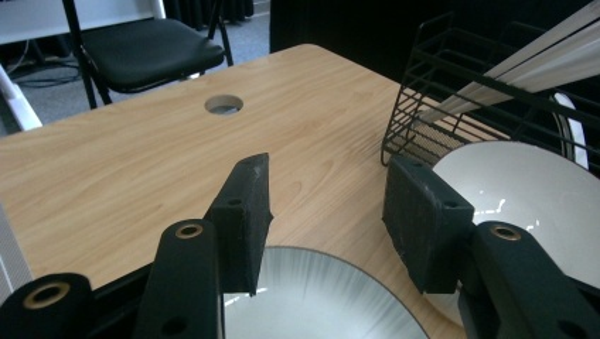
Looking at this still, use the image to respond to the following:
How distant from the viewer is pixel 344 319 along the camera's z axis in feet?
0.659

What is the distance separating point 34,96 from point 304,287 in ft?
5.954

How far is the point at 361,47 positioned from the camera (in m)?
1.410

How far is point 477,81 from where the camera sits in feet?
0.743

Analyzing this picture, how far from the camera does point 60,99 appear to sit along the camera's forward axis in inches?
56.84

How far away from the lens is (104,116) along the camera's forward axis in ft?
1.193

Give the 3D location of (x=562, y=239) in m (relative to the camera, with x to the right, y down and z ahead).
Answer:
(0.172, 0.046, 0.198)

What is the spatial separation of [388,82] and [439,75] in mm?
838

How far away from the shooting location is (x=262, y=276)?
20.6cm

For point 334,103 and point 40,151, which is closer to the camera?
point 40,151

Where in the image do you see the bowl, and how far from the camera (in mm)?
(525, 188), 210 mm

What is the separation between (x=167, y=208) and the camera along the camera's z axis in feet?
0.900

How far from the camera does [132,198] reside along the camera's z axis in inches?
11.01

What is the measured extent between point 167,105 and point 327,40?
1.229m

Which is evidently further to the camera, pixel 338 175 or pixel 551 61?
pixel 338 175

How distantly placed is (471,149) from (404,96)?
24.9 centimetres

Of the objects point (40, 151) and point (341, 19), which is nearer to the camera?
point (40, 151)

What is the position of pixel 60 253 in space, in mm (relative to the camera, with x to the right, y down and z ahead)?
(-185, 65, 235)
